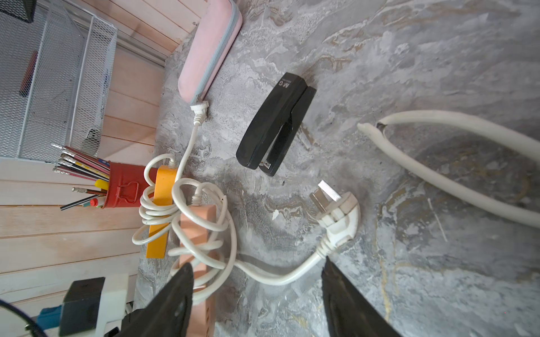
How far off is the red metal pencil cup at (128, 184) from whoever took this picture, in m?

0.389 m, roughly.

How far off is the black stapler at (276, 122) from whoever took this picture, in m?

0.187 m, roughly.

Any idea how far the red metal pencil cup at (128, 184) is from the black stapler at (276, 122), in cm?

Roughly 35.9 cm.

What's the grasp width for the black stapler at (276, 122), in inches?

I'd say 1.8 in.

